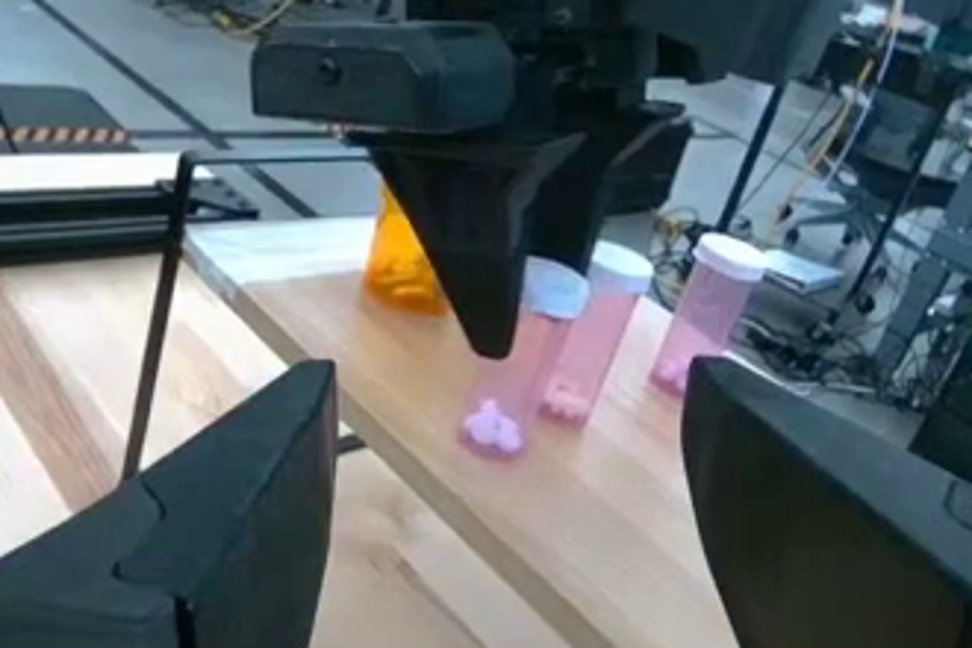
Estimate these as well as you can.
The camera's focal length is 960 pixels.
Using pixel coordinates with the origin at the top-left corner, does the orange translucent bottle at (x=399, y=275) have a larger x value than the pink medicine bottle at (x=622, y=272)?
No

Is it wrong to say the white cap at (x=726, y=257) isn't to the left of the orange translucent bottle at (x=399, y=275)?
No

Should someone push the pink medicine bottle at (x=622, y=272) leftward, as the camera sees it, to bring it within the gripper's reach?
Yes

